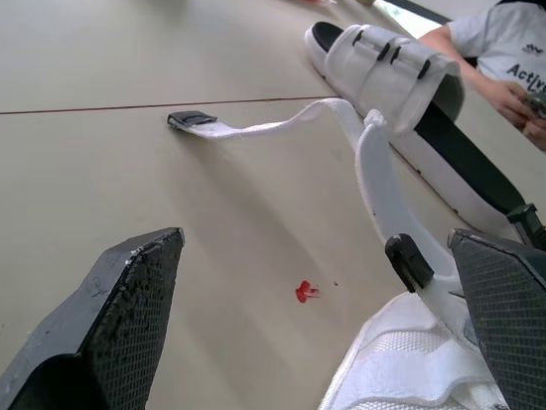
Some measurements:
lens-to-point at 264,244 distance	19.9 cm.
deeper of the point at 220,394 and the point at 363,66	The point at 363,66.
farther from camera (the point at 415,152 vs the point at 363,396)	The point at 415,152.
